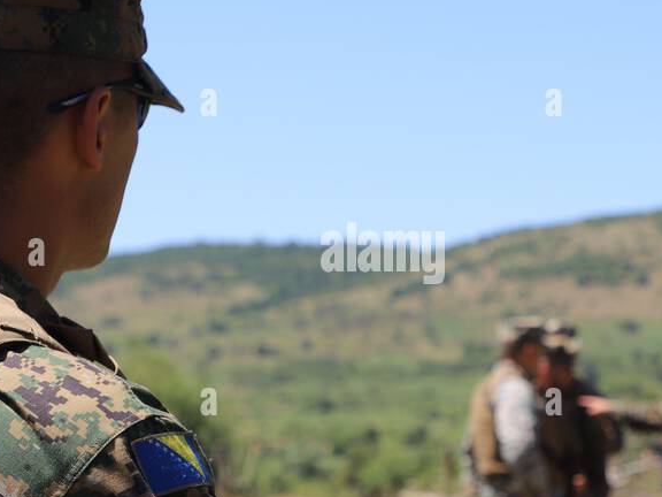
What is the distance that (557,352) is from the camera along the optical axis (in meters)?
8.24

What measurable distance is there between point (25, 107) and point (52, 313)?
0.96ft

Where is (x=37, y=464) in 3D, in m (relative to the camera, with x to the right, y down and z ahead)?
(-0.34, 0.25, 1.54)

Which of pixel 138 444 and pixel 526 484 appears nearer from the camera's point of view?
pixel 138 444

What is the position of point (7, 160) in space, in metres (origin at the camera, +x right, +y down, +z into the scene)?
(-0.45, -0.12, 1.88)

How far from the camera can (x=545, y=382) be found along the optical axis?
8278 millimetres

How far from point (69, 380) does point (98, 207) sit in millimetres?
417

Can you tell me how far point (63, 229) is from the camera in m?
1.95

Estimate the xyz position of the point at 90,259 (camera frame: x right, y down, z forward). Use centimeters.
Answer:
(-36, 2, 204)

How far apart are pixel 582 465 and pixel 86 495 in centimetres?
736

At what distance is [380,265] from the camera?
8865 mm

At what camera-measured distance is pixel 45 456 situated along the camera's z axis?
1543 mm

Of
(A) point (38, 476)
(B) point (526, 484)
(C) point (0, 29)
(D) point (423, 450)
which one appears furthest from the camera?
(D) point (423, 450)

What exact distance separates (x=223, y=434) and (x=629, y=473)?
16771 millimetres

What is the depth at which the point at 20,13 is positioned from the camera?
189cm

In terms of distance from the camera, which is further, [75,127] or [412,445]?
[412,445]

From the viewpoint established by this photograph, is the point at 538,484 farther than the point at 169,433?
Yes

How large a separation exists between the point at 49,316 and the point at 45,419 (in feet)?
1.24

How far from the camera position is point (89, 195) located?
1957 millimetres

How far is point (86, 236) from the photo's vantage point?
77.8 inches

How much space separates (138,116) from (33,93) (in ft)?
0.63

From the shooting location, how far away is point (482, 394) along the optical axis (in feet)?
27.5

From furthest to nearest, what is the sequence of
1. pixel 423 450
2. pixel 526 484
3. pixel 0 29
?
pixel 423 450, pixel 526 484, pixel 0 29
